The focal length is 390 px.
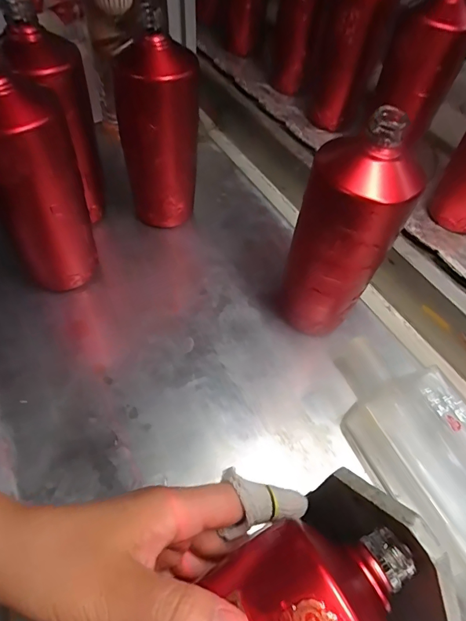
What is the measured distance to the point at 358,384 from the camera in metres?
0.377

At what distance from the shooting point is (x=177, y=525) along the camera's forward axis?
0.192 m

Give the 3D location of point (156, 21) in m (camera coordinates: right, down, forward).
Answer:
(-0.069, -0.261, 0.353)

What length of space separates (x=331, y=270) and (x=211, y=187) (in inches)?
10.95

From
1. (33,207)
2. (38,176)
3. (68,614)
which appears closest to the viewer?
(68,614)

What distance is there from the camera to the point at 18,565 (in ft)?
0.543

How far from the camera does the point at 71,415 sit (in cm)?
33.5

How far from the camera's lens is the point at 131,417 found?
0.341 metres

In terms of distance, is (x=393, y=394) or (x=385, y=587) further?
(x=393, y=394)

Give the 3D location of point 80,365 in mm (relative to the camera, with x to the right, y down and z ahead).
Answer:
(-145, 52, 371)

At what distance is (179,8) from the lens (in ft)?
1.847

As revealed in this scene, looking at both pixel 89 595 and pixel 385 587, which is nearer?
pixel 89 595

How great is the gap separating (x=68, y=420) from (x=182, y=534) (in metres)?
0.180

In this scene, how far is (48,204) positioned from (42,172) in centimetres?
3.4

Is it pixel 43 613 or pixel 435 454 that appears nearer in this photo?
pixel 43 613

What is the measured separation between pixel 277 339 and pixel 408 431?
0.478 ft

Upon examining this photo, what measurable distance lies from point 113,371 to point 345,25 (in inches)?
20.88

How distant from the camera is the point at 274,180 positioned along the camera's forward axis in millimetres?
612

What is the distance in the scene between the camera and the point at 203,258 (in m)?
0.473

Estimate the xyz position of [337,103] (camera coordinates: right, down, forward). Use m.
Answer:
(0.162, -0.323, 0.610)

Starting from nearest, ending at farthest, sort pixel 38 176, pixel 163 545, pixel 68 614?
pixel 68 614 → pixel 163 545 → pixel 38 176

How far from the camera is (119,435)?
0.330m

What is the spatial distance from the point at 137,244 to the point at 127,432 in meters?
0.236
